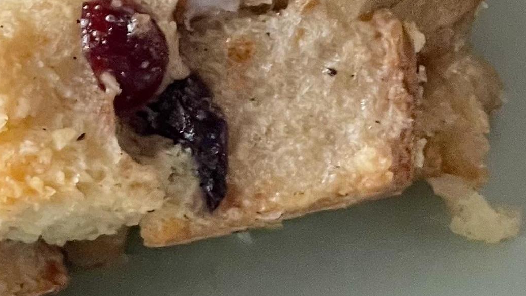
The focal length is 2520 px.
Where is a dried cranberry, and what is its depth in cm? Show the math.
Pixel: (192, 132)
Edges: (166, 89), (224, 196)
Apparent span = √((224 - 166)² + (196 - 89)²) = 122 px
Physical span ≈ 1.5 cm
Distance = focal length · physical span / apparent span = 2520 · 1.5 / 122 = 31.0 cm
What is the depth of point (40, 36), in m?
0.307
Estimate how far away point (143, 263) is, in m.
0.327
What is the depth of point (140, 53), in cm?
30.7
